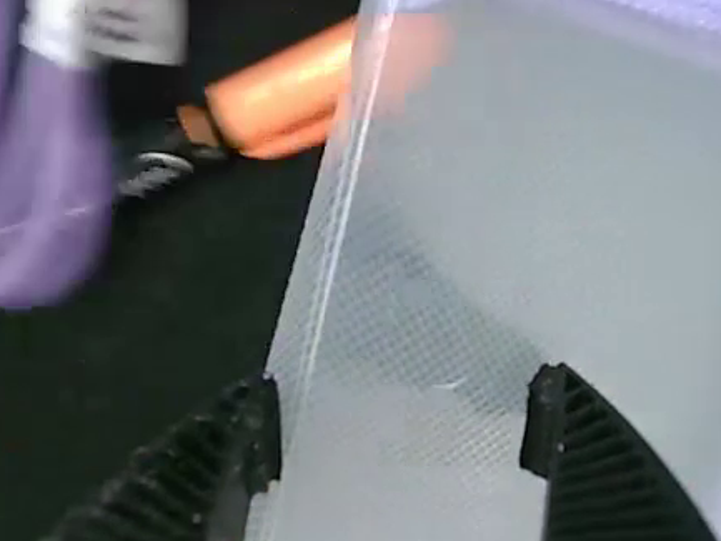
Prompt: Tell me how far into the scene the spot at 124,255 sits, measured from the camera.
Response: Approx. 15.8cm.

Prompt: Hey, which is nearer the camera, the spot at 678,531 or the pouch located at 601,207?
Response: The spot at 678,531.

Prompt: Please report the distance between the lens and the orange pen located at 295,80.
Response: Approx. 14.5cm.

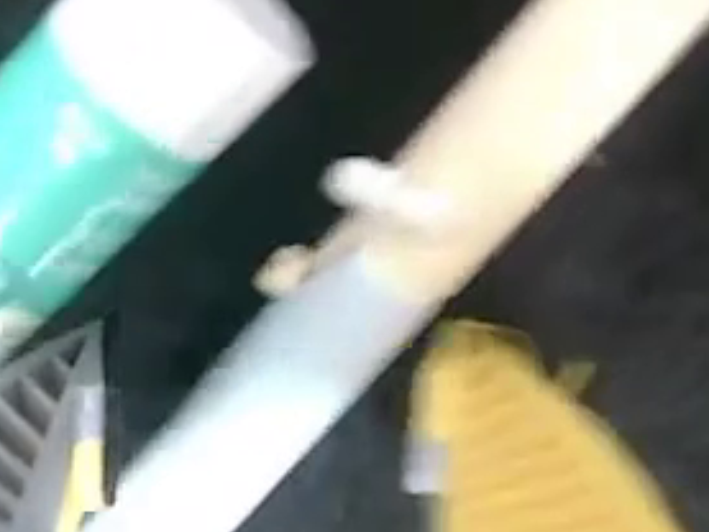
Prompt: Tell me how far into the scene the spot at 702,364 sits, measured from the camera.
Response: Approx. 16.1cm.

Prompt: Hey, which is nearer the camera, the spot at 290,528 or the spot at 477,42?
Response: The spot at 477,42.

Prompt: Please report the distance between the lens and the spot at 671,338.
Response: Approx. 15.9cm.

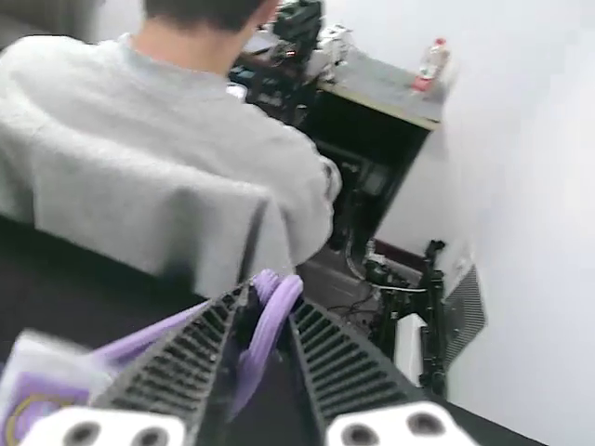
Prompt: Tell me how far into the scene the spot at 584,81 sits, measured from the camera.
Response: Approx. 113.5cm.

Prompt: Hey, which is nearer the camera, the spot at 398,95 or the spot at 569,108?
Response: The spot at 569,108.

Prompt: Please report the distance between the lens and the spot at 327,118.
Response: Approx. 178.0cm.

